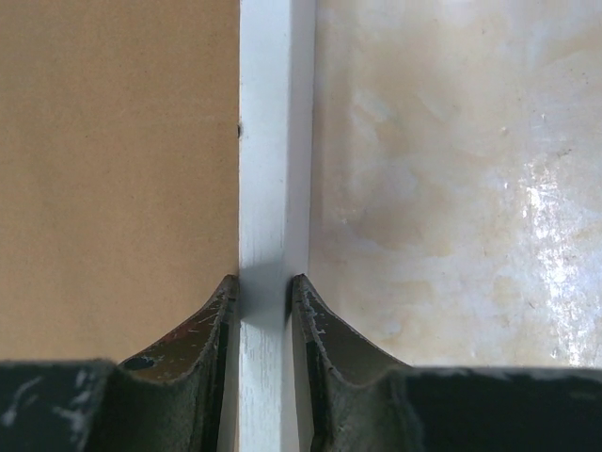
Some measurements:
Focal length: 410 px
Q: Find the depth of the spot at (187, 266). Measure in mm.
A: Around 183 mm.
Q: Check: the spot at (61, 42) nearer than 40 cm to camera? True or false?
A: True.
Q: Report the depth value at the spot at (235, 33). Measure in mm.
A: Around 157 mm.
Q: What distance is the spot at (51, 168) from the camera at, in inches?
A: Around 7.8 in.
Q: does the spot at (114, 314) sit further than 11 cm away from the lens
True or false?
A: True.
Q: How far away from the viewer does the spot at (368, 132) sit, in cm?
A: Around 14.7 cm.
